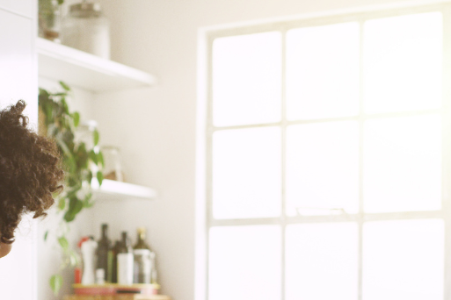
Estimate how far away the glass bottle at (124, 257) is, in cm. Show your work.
Edge pixels: (123, 231), (123, 284)
Real size ≈ 23.6 cm
Size in pixels = 284 - 231 = 53 px
Focal length ≈ 810 px
Depth = focal length × real size / size in pixels = 810 × 23.6 / 53 = 360.7 cm
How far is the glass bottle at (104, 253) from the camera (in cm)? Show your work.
Edge pixels: (105, 223), (105, 281)
Real size ≈ 26.7 cm
Size in pixels = 281 - 223 = 58 px
Depth = focal length × real size / size in pixels = 810 × 26.7 / 58 = 372.9 cm
